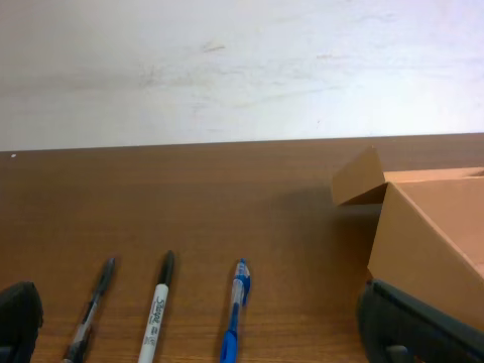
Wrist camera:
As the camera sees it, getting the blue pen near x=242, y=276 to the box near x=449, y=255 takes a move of 4.6 in to the right, 1.8 in up and 4.5 in back.
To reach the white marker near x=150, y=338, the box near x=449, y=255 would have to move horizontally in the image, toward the left.
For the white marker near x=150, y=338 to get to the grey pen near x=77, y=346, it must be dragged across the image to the left.
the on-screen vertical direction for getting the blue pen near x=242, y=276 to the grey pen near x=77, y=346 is down
